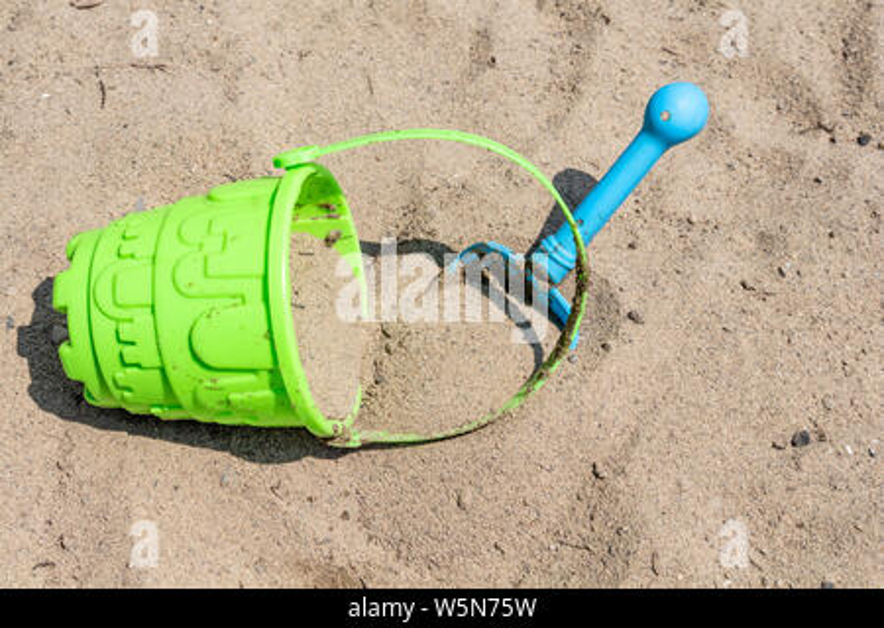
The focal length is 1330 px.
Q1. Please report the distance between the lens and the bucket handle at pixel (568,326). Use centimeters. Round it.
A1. 79 cm

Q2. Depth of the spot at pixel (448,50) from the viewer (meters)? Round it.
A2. 0.94 m

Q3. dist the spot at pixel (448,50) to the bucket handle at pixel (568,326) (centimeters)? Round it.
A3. 25 cm

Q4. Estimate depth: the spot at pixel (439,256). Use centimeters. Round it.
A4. 87 cm

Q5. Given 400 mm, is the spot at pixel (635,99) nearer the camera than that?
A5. nope

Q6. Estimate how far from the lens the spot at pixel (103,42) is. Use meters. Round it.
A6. 0.96 m

